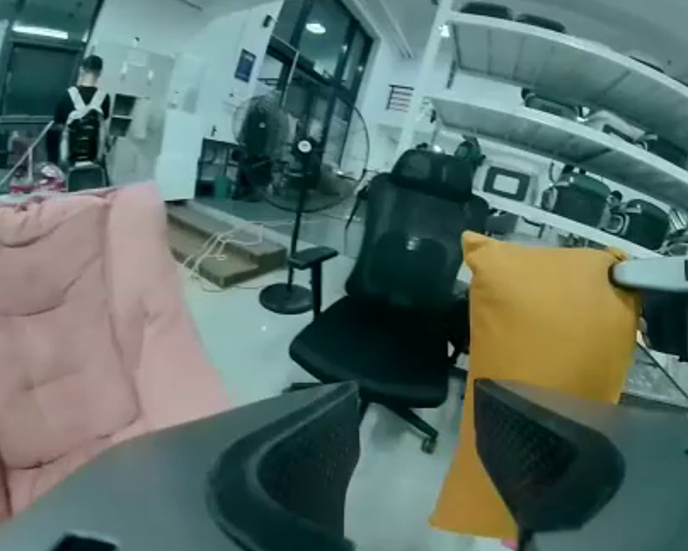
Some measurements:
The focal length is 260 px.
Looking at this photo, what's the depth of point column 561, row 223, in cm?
I'd say 81.6cm.

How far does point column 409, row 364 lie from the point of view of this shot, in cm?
Somewhere near 75.6cm.

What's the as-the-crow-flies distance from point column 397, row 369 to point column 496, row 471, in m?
My estimate is 0.706m.

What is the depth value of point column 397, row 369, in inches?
Somewhere near 29.0in.

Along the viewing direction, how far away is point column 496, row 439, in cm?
Maybe 7.0cm.

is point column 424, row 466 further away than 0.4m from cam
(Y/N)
Y

